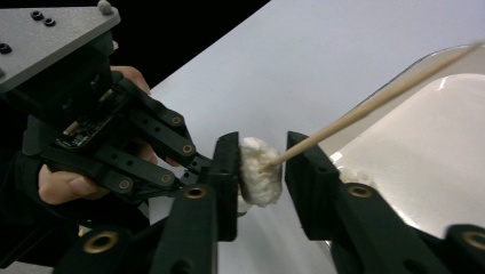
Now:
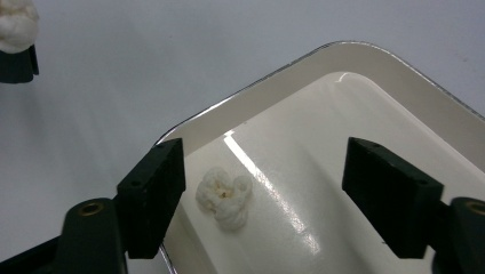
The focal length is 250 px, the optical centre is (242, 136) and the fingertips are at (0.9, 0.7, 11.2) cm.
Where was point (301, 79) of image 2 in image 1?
[401, 93]
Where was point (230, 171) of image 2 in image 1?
[352, 169]
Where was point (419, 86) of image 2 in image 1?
out of view
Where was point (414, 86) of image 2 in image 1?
out of view
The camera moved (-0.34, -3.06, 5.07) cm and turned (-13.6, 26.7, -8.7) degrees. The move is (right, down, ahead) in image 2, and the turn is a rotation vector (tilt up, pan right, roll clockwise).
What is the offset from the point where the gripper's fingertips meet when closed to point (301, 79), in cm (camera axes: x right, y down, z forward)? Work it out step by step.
Match in image 1: (401, 93)
Lens distortion: small
Corrected for the turn = (401, 93) rotated by (13.6, -26.7, 8.7) degrees = (280, 54)
Parallax in y = 54 - 79 = -25 px
Pixels from centre = 54 - 136 = -82 px
Depth = (focal length * move down - pixels from centre * move ahead) / parallax = (250 * (-3.06) - (-82) * 5.07) / (-25) = (-765 - (-415.74)) / (-25) = -349.26 / (-25) = 14.0 cm
Right of the camera = (x - centre x) * depth / focal length = (301 - 242) * 14.0 / 250 = 3.3 cm
Down from the camera = (y - centre y) * depth / focal length = (79 - 136) * 14.0 / 250 = -3.2 cm
From the fingertips = (right, down, depth) - fingertips = (3.3, -3.2, 14.0) - (0.9, 0.7, 11.2) = (2.4, -3.9, 2.8) cm
If I closed now, would that point be between the fingertips? no
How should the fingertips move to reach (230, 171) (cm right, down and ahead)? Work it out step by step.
Match in image 1: (352, 169)
Lens distortion: small
Corrected for the turn = (352, 169) rotated by (13.6, -26.7, 8.7) degrees = (228, 115)
Parallax in y = 115 - 171 = -56 px
Pixels from centre = 115 - 136 = -21 px
Depth = (focal length * move down - pixels from centre * move ahead) / parallax = (250 * (-3.06) - (-21) * 5.07) / (-56) = (-765 - (-106.47)) / (-56) = -658.53 / (-56) = 11.8 cm
Right of the camera = (x - centre x) * depth / focal length = (230 - 242) * 11.8 / 250 = -0.6 cm
Down from the camera = (y - centre y) * depth / focal length = (171 - 136) * 11.8 / 250 = 1.7 cm
From the fingertips = (right, down, depth) - fingertips = (-0.6, 1.7, 11.8) - (0.9, 0.7, 11.2) = (-1.5, 1.0, 0.6) cm
If I closed now, would that point be between the fingertips? maybe
